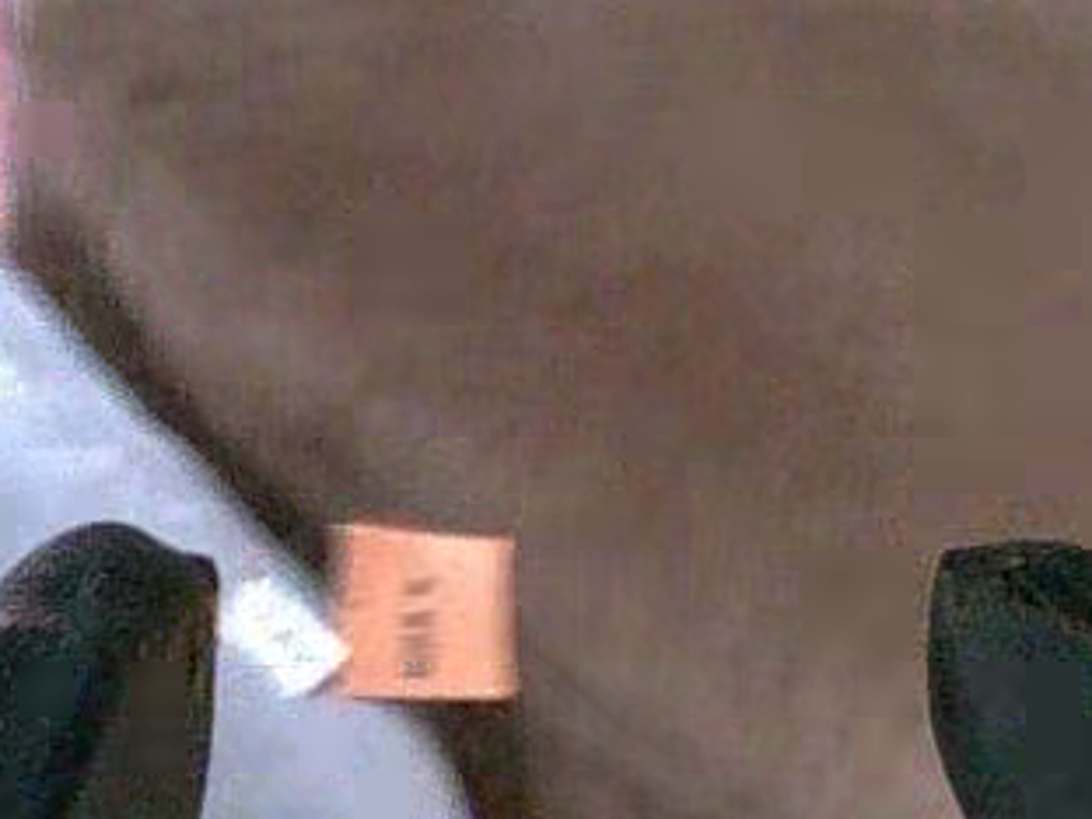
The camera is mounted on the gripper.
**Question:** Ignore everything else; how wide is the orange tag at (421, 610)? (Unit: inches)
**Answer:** approximately 1.7 inches

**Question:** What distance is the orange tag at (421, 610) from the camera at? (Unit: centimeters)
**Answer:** approximately 34.4 centimeters

